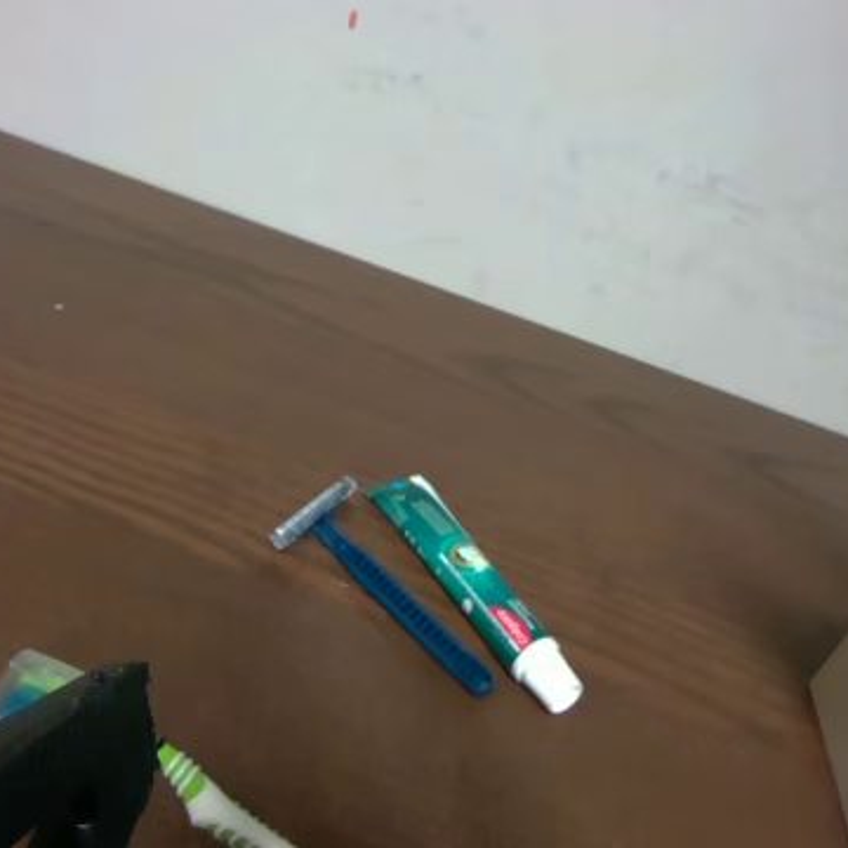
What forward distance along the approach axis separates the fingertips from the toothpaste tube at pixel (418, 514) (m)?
Approximately 0.235 m.
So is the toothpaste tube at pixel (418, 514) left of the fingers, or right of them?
I'm going with left.
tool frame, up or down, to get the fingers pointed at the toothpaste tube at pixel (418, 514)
You'd move down.
